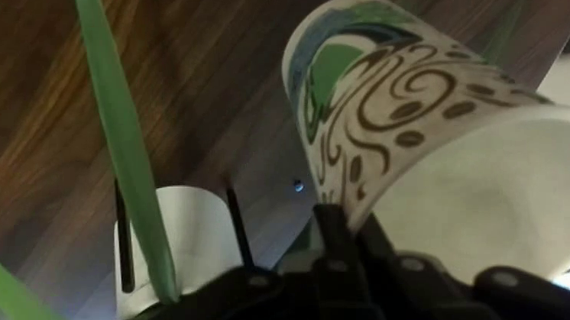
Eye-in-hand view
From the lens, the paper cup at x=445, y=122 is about 14.8 cm away.
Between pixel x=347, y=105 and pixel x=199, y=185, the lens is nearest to pixel x=347, y=105.
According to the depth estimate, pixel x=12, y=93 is 38.0 cm from the camera.
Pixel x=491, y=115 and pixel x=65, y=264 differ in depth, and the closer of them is pixel x=491, y=115.
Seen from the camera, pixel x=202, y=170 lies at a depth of 47.8 cm.
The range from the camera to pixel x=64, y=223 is 47.4 cm.
